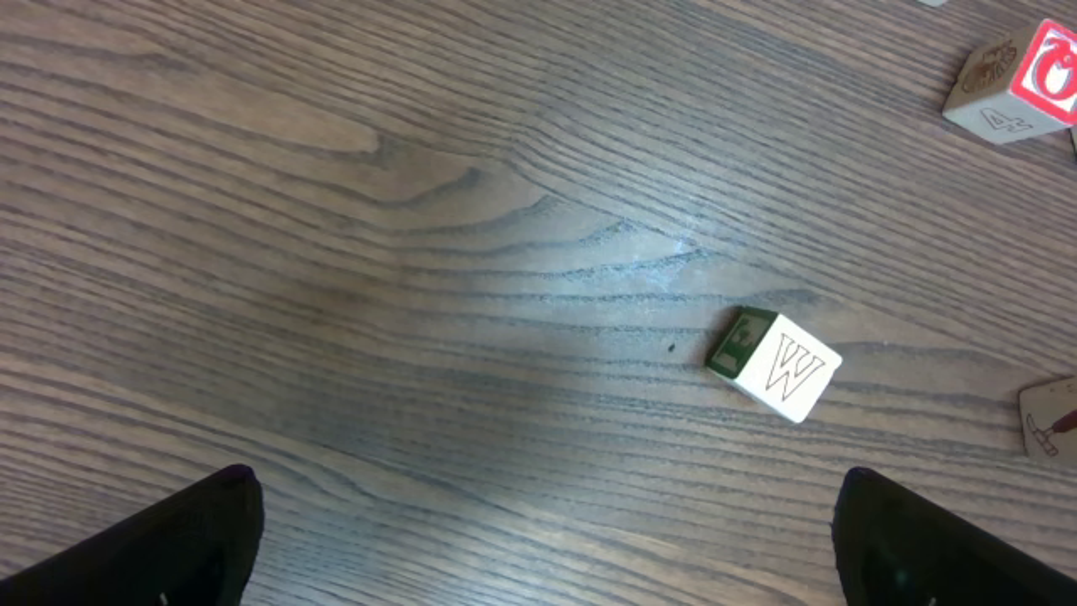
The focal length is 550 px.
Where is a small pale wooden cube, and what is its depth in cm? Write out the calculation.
Position in the image: (779, 364)
Opposite edges: (730, 332), (822, 391)
Apparent size = √((822 − 730)² + (391 − 332)²) = 109 px
Physical size ≈ 3.8 cm
Depth = focal length × physical size / apparent size = 550 × 3.8 / 109 = 19.2 cm
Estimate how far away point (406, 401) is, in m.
0.21
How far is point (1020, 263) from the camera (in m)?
0.23
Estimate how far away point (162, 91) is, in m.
0.20
